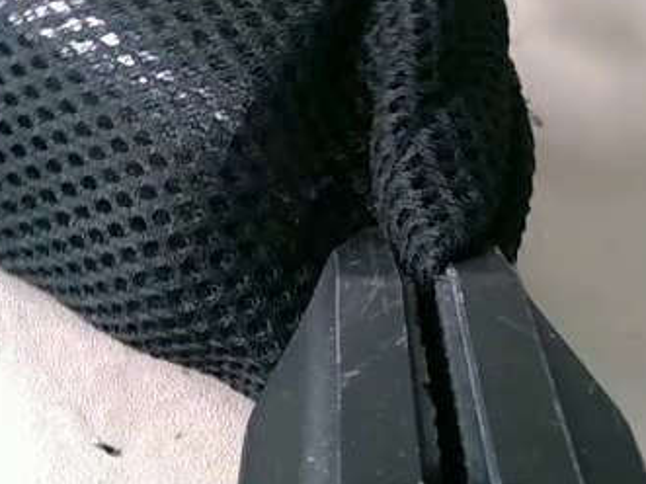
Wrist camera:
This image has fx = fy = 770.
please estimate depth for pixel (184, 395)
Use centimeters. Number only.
12.4
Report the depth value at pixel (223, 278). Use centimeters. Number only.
10.0
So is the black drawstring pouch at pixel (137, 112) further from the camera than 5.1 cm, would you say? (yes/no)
yes
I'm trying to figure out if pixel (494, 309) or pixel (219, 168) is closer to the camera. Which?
pixel (494, 309)
